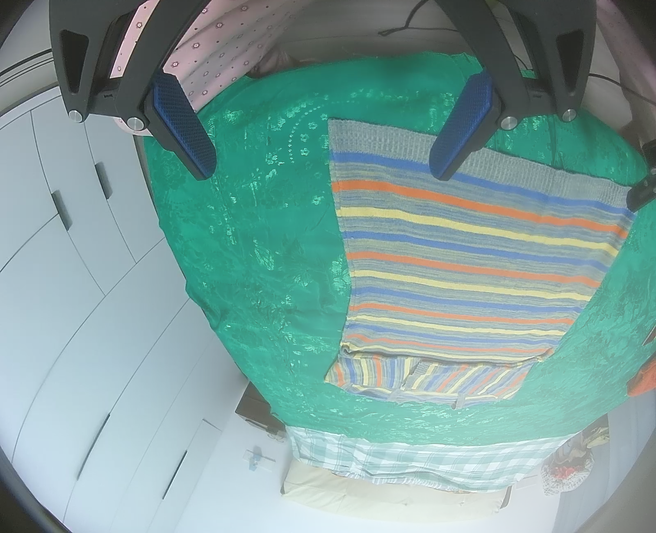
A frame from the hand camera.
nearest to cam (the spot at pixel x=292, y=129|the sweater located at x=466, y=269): the spot at pixel x=292, y=129
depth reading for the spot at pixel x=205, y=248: 31.8 cm
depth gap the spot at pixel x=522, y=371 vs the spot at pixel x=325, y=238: 5.6 cm
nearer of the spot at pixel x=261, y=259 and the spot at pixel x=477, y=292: the spot at pixel x=477, y=292
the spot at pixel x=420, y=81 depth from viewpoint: 14.8 cm
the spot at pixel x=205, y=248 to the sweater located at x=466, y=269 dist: 32.3 cm
